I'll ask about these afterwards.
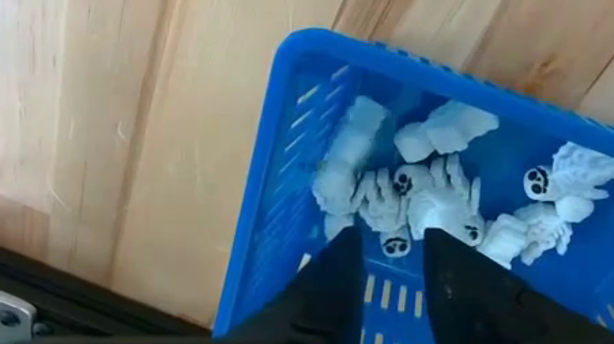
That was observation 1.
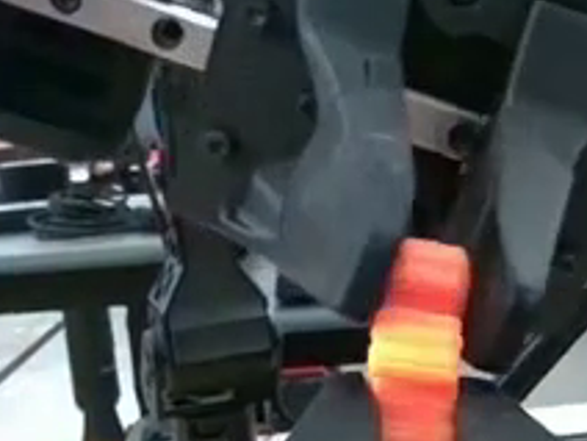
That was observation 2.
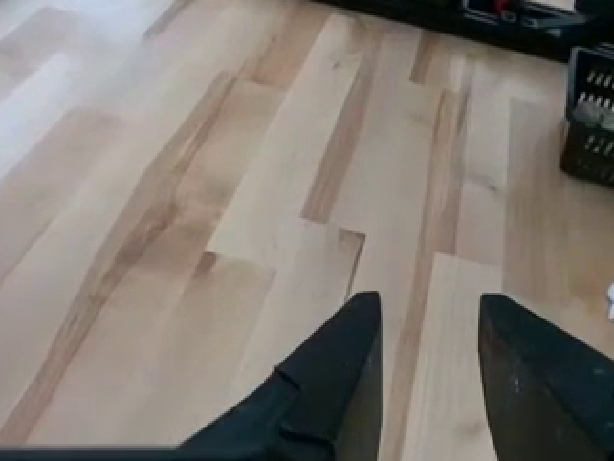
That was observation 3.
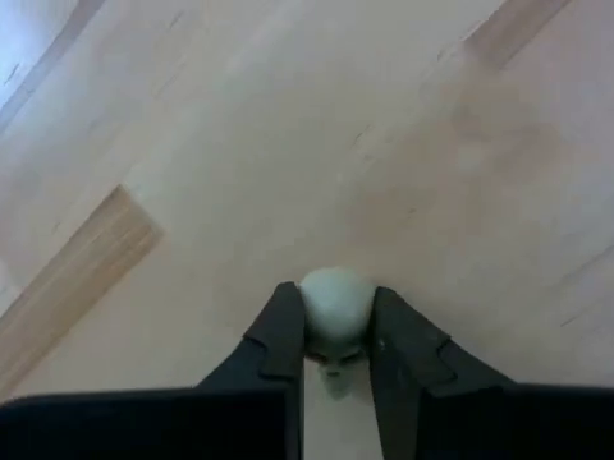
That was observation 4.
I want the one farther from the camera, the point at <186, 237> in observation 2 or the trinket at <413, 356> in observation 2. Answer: The point at <186, 237> in observation 2
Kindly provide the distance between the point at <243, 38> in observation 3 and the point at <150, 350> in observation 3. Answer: Roughly 30.1 cm
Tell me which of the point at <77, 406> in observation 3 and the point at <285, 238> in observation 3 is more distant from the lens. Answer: The point at <285, 238> in observation 3
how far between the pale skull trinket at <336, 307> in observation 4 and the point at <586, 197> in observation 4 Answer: Roughly 6.7 cm
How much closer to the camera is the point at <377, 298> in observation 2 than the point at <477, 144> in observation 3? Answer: 35.3 cm
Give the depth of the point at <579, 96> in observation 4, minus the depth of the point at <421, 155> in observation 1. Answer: -4.5 cm
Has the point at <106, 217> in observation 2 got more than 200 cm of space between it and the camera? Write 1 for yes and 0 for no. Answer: 0
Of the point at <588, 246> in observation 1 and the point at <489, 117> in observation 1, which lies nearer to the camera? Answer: The point at <489, 117> in observation 1
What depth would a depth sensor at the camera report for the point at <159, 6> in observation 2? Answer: Roughly 16.9 cm
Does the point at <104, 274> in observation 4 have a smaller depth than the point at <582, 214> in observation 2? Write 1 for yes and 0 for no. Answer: 1
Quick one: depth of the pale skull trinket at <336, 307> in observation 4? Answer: Roughly 9.4 cm
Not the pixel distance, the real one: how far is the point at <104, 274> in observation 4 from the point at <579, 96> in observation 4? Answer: Roughly 14.0 cm
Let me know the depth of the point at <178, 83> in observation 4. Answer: Roughly 12.2 cm
